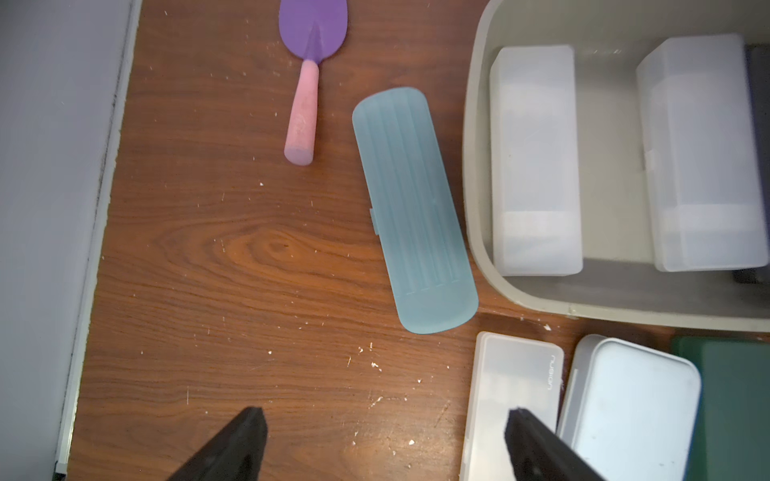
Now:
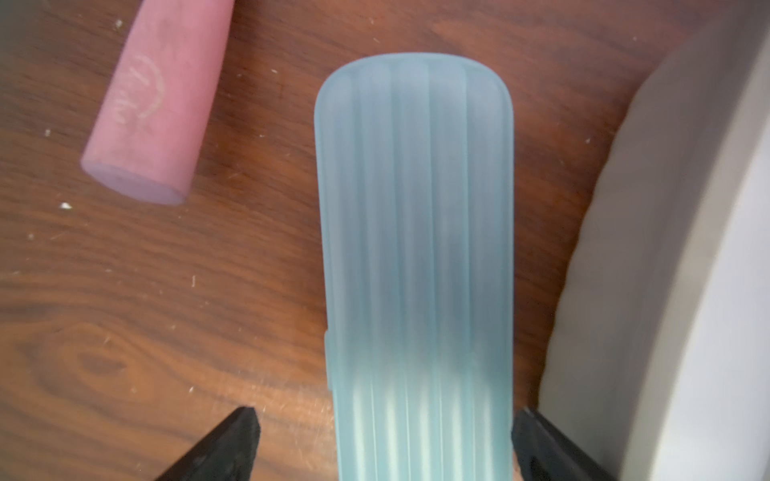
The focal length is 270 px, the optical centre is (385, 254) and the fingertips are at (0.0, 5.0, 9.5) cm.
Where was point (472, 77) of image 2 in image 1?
[406, 93]
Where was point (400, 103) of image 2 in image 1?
[382, 109]
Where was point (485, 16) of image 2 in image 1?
[411, 71]
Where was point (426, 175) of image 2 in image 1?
[399, 138]
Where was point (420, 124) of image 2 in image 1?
[391, 115]
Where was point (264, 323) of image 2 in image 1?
[343, 215]
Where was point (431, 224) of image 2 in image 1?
[406, 156]
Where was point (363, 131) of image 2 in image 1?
[371, 123]
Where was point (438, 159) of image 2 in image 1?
[403, 131]
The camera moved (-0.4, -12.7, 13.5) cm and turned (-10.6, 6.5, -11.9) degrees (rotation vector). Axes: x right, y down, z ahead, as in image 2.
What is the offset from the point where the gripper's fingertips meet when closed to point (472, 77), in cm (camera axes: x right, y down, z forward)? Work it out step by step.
Match in image 1: (406, 93)
Lens distortion: small, but non-square pixels can throw off triangulation
Estimated depth ≈ 10.6 cm
Right of the camera ≈ 3.4 cm
Down from the camera ≈ -6.5 cm
From the fingertips = (right, down, depth) − fingertips = (3.4, -6.5, 10.6) − (0.0, 5.0, 9.5) = (3.4, -11.5, 1.1) cm
If I closed now, would that point be between the fingertips? no
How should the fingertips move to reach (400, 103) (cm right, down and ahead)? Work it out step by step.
Match in image 1: (382, 109)
Lens distortion: small, but non-square pixels can throw off triangulation
Estimated depth ≈ 10.4 cm
Right of the camera ≈ 0.6 cm
Down from the camera ≈ -5.5 cm
From the fingertips = (right, down, depth) − fingertips = (0.6, -5.5, 10.4) − (0.0, 5.0, 9.5) = (0.6, -10.5, 0.9) cm
If I closed now, would that point be between the fingertips? no
